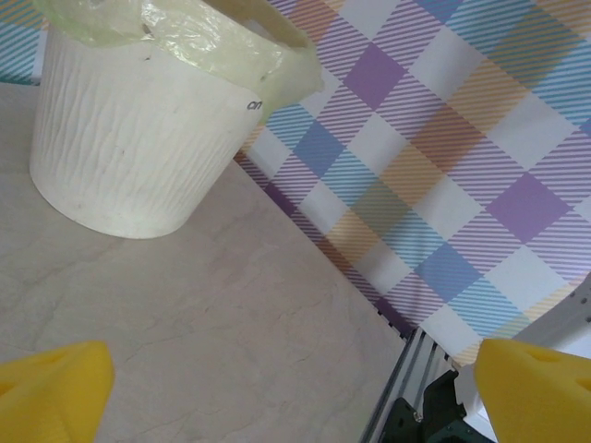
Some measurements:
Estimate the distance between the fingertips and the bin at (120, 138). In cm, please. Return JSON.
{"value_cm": 32.8}

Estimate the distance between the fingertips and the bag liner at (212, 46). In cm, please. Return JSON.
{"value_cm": 28.0}

